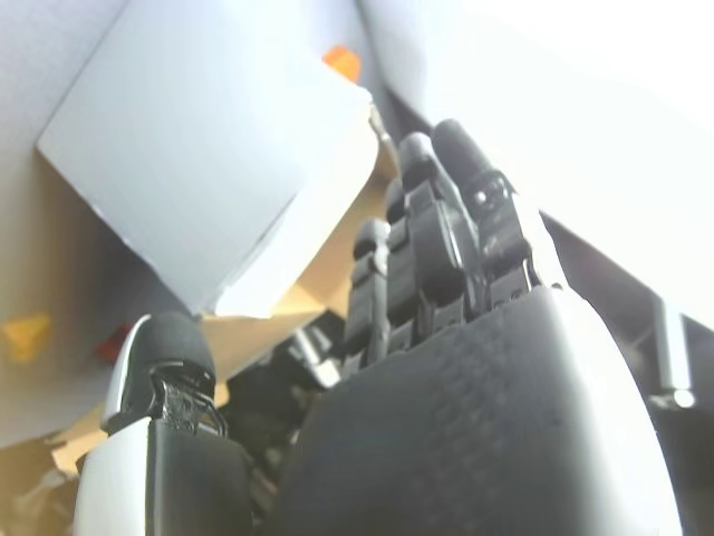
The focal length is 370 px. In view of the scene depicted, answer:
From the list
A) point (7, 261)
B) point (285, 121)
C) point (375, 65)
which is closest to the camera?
point (285, 121)

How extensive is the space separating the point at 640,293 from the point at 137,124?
53.7 cm

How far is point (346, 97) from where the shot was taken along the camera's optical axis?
181mm

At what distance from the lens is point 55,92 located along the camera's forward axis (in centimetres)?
21.5

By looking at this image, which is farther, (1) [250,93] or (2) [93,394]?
(2) [93,394]

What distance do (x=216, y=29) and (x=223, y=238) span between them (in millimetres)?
116

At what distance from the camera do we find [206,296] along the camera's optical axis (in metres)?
0.192

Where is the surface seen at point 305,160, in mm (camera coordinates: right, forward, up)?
(-38, 182, 62)

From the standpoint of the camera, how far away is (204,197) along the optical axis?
19.3cm

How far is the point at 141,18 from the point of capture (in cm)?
21.1

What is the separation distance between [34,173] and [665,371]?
0.622 meters

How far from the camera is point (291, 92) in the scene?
0.611 feet

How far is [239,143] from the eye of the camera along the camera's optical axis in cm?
19.0

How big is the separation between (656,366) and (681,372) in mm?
25

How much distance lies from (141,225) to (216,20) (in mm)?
120

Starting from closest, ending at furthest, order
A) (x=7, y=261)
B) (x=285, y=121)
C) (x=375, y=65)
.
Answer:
(x=285, y=121) → (x=7, y=261) → (x=375, y=65)

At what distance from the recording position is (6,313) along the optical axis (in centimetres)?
28.8

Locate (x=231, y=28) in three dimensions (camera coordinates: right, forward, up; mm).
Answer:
(-82, 197, 139)

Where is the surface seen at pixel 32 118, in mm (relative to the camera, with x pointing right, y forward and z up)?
(-211, 215, 101)

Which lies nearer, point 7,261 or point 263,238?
point 263,238

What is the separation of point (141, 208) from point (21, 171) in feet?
0.352

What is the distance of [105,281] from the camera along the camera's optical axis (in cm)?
34.9

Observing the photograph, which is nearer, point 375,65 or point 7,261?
point 7,261
